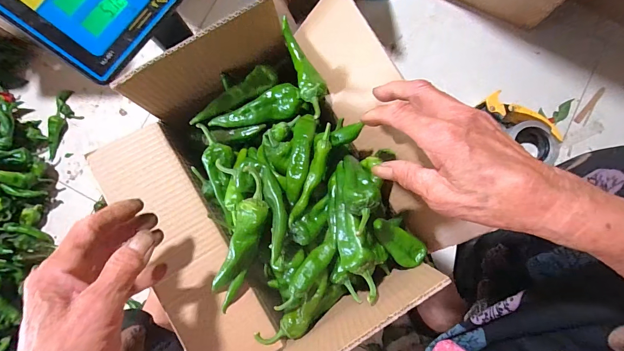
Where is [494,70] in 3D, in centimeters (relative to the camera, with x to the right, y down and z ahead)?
(39.6, -22.7, 70.5)

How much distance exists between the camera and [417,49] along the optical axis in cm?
71.5

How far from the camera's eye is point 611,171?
10.56 inches

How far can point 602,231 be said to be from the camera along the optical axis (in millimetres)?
196

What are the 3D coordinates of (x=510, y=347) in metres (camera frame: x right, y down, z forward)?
(0.215, 0.187, 0.353)

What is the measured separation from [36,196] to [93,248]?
56.3 centimetres

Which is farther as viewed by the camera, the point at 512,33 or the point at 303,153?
the point at 512,33

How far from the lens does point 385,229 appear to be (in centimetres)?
32.0

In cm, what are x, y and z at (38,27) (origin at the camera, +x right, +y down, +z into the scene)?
(-29.8, -16.1, 35.4)

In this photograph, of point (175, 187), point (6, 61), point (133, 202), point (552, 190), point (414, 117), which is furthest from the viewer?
point (6, 61)

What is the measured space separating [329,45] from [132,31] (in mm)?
240

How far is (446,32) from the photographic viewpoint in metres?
0.717

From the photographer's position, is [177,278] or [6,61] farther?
[6,61]

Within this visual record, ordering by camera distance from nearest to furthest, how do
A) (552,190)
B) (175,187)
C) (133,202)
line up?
(552,190) < (133,202) < (175,187)

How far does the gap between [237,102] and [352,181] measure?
0.165 metres

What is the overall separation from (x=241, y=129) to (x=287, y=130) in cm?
5.4

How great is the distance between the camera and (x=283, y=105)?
14.38 inches

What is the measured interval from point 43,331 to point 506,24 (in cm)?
89.1

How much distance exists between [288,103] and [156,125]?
153 mm

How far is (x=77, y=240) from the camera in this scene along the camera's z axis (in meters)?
0.238

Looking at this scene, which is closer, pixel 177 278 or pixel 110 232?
pixel 110 232

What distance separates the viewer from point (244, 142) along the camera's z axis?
0.380 m

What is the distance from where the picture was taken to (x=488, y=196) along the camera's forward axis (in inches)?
8.26
